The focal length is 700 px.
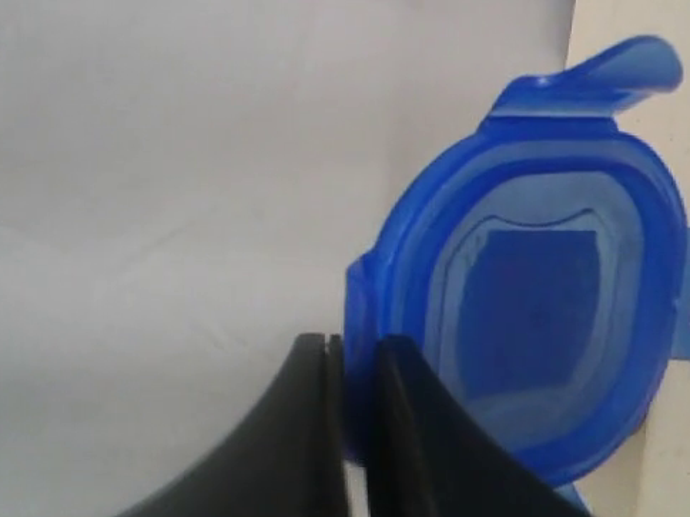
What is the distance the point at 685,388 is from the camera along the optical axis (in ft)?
1.286

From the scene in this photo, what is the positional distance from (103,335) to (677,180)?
14.22 inches

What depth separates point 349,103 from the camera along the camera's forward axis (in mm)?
470

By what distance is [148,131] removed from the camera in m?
0.440

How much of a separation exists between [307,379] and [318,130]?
380 mm

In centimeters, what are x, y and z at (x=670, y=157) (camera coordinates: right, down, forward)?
(18.7, -5.8, 39.9)

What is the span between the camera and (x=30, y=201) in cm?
43.1

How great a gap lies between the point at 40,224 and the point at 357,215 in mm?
201

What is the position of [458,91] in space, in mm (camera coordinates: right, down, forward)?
(80, -118, 489)

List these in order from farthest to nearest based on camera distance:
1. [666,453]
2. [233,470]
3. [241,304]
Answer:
[241,304], [666,453], [233,470]

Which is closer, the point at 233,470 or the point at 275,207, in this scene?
the point at 233,470

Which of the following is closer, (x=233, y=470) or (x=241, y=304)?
(x=233, y=470)

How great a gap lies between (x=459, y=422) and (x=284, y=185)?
0.392m

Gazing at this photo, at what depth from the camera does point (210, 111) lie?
0.447 m

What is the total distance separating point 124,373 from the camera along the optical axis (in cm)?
46.8

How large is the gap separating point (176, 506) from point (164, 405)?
0.433 meters

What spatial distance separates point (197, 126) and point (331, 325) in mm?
166

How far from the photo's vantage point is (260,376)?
49.5cm

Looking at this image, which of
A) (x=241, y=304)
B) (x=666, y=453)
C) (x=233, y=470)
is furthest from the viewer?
(x=241, y=304)

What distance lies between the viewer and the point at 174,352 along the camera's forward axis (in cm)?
47.4

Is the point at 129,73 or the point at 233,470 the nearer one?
the point at 233,470

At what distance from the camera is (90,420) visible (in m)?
0.469

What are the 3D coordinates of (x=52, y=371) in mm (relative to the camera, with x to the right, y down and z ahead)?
(-185, 71, 456)
